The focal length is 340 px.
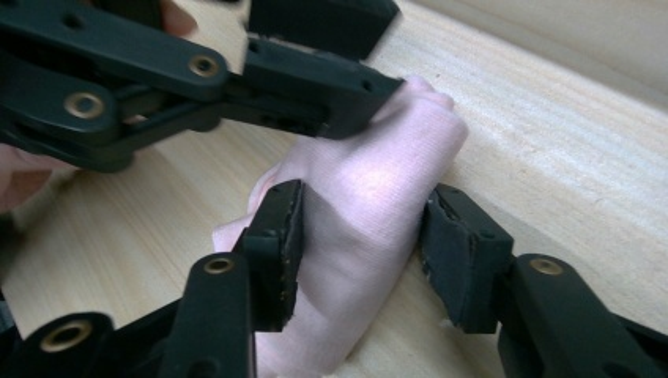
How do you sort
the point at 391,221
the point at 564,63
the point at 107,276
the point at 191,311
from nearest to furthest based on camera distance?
the point at 191,311 < the point at 391,221 < the point at 564,63 < the point at 107,276

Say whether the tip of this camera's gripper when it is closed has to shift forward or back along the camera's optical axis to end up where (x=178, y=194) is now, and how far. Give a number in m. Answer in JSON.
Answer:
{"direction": "forward", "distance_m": 0.036}

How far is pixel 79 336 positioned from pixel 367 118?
7.3cm

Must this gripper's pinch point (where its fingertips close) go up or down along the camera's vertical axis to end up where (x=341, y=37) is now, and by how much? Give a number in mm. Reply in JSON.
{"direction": "up", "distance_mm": 50}

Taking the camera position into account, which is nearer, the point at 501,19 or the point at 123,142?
the point at 123,142

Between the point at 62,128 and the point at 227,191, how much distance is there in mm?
79

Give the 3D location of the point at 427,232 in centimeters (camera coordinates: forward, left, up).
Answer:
(8.6, -2.4, -1.1)

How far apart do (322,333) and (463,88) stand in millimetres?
93

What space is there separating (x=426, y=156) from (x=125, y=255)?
13.6 cm

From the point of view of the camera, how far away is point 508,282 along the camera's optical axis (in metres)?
0.065

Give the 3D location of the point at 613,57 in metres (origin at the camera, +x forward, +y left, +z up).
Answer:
(0.106, -0.088, 0.041)

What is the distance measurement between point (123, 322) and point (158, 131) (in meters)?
0.106

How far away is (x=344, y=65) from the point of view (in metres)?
0.085

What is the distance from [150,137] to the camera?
75mm

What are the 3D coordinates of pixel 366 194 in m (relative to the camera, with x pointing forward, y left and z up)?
(0.092, -0.009, -0.002)

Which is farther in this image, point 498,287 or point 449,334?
point 449,334

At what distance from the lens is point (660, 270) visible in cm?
9.1

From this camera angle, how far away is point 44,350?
0.051 m

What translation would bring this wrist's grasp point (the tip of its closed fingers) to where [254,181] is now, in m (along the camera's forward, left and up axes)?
(0.025, 0.040, 0.009)

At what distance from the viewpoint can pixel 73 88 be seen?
0.211 feet

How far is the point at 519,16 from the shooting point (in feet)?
0.391

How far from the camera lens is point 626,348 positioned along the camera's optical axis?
46mm

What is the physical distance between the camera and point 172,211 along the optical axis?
14.7 centimetres

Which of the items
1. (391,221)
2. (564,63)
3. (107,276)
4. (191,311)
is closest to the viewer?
(191,311)

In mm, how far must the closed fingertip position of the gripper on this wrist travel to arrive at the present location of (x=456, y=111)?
48

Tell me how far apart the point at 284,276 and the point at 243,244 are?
11mm
